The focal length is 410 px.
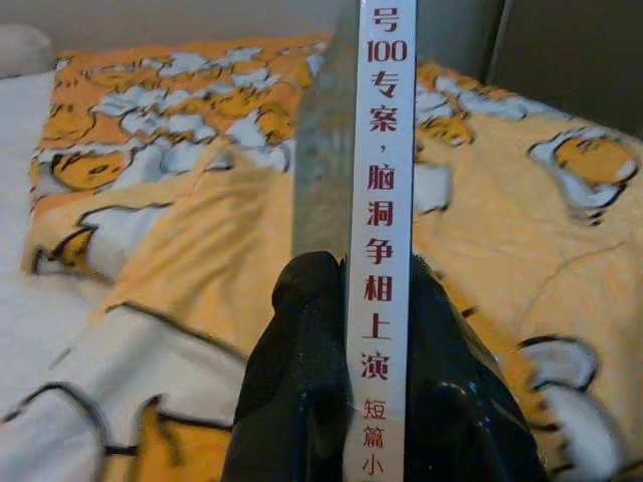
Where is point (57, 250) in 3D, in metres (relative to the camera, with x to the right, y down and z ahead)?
(-0.251, 0.005, 0.385)

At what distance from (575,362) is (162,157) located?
54.9 centimetres

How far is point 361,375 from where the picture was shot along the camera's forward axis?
64 mm

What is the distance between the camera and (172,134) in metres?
0.671

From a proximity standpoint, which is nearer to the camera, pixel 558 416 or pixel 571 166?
pixel 558 416

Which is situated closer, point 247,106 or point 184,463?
point 184,463

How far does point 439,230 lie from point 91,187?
44.1 centimetres

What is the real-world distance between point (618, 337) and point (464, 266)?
0.153 metres

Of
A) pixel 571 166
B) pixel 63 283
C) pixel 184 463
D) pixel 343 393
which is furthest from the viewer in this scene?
pixel 571 166

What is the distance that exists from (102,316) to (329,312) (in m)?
0.307

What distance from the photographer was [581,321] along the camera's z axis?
0.385 m

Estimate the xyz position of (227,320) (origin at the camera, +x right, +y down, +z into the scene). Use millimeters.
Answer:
(-76, 61, 326)

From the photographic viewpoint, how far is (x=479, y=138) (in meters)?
0.672

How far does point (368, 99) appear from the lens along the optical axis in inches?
2.90

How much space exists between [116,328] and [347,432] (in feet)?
0.966

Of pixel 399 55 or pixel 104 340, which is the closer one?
pixel 399 55

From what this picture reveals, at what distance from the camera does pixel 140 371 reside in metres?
0.294

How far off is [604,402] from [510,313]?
100 millimetres

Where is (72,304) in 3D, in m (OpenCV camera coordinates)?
(-0.234, 0.056, 0.382)

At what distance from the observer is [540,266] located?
425mm

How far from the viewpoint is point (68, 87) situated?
877mm

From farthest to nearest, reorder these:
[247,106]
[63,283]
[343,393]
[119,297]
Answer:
[247,106] → [63,283] → [119,297] → [343,393]

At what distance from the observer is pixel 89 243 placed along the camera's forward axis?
379mm
